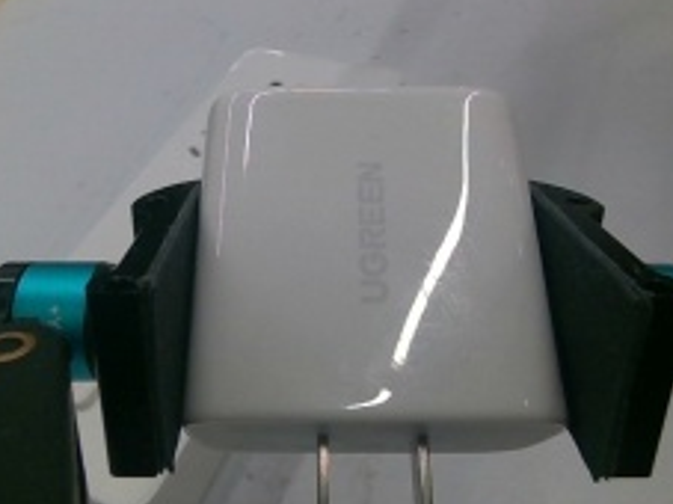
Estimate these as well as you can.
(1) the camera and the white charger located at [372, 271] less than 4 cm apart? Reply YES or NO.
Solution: NO
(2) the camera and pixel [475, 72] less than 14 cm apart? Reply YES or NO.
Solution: NO
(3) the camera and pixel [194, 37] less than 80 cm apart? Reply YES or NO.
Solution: YES
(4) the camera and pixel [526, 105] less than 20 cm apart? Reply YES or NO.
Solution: NO
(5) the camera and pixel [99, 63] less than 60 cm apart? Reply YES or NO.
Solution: YES
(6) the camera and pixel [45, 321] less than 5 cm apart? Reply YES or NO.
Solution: NO
